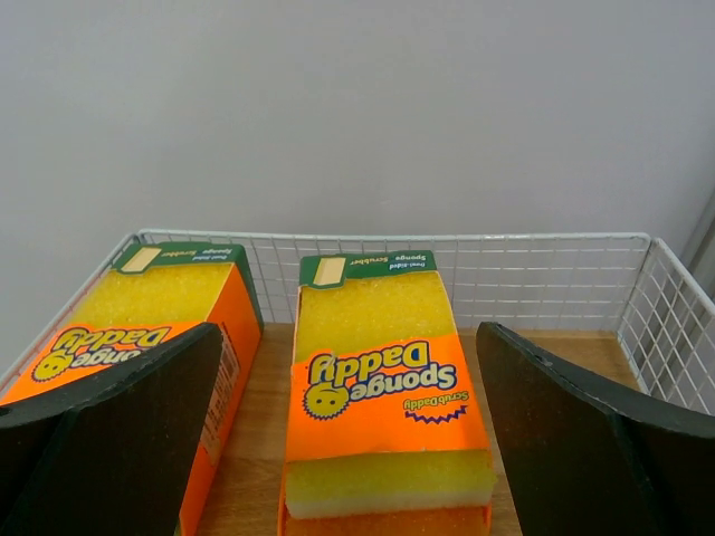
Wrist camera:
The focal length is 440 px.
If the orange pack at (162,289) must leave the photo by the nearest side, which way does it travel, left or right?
left
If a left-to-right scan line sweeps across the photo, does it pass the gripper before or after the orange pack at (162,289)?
after
